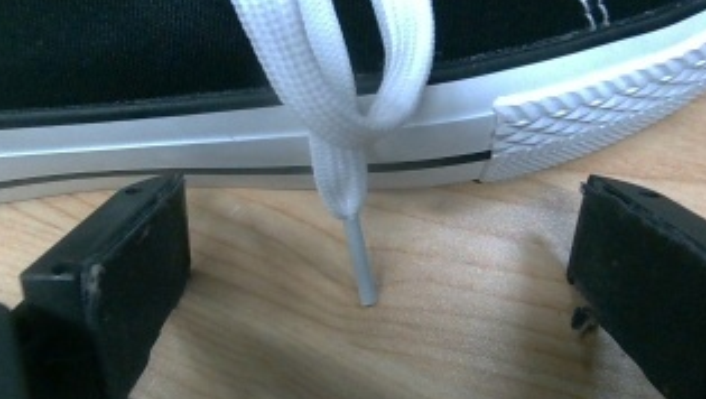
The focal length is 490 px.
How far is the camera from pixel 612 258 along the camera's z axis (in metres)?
0.081

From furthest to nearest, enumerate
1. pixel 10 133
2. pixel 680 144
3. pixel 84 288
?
pixel 680 144 → pixel 10 133 → pixel 84 288

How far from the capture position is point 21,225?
4.12 inches

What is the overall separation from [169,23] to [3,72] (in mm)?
28

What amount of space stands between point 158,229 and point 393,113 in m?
0.041

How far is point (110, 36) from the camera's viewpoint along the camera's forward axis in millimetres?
77

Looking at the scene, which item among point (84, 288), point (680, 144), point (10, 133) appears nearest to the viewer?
point (84, 288)

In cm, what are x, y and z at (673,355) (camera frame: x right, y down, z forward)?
(4.4, 2.2, 7.0)

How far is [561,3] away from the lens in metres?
0.086

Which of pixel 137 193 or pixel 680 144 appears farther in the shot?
pixel 680 144

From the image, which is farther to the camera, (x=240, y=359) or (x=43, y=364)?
(x=240, y=359)

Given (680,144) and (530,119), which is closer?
(530,119)

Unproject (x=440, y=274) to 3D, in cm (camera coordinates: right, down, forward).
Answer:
(1.8, 1.6, 10.4)

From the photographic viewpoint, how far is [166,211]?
0.258 feet

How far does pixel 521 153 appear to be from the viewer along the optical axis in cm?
9.7

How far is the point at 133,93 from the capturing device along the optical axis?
8.1 centimetres

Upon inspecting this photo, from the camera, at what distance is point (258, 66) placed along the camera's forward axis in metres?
0.082

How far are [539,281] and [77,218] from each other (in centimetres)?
10.1

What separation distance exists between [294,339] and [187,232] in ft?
0.099

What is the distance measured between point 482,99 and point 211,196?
62 millimetres

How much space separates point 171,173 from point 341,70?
47mm

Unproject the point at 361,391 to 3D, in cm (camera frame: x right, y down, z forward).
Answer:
(0.2, 3.6, 9.4)

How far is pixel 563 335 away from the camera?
0.328 ft
